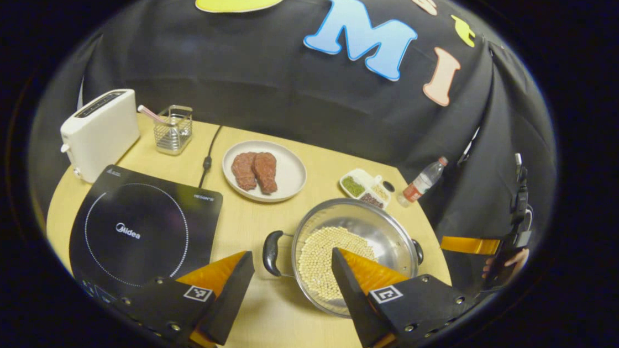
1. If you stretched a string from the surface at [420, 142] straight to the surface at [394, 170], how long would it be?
22.8 cm
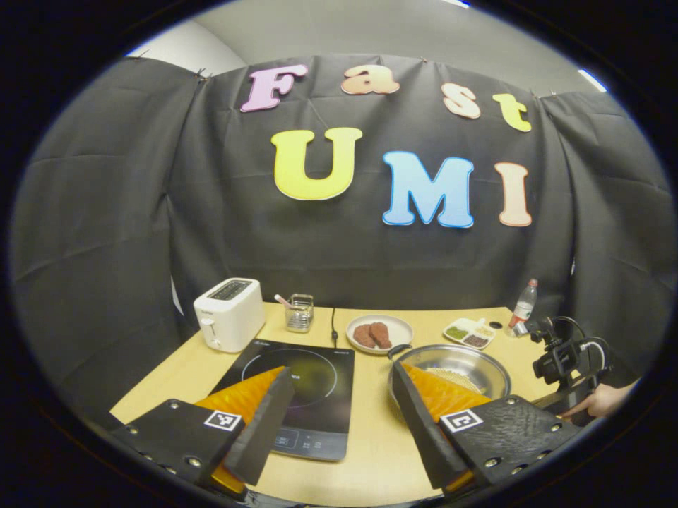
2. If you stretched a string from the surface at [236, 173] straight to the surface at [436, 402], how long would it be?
97.0 cm
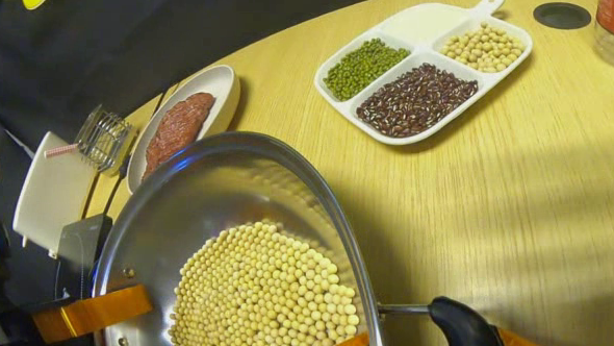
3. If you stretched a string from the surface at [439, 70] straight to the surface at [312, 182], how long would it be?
16.4 cm
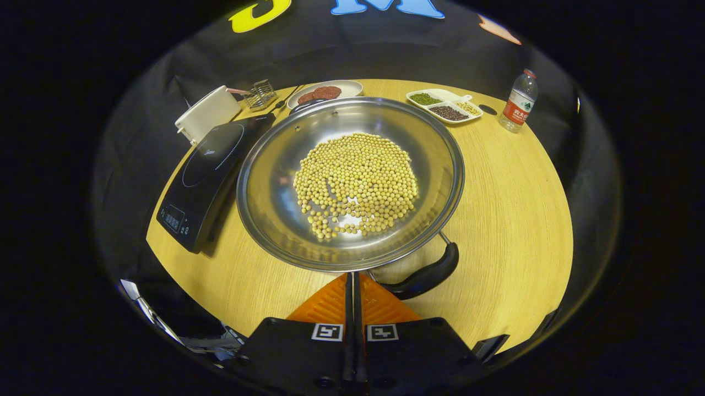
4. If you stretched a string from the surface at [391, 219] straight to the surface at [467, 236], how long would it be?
10.5 cm
